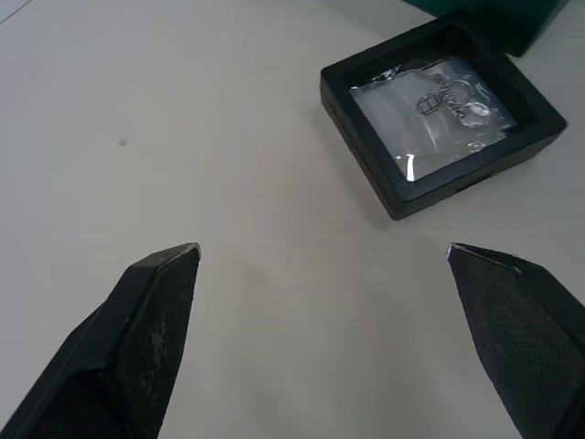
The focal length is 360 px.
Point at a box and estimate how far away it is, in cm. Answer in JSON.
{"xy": [450, 36], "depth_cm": 15.1}
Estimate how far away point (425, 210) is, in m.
0.140
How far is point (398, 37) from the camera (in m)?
0.150
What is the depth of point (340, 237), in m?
0.140
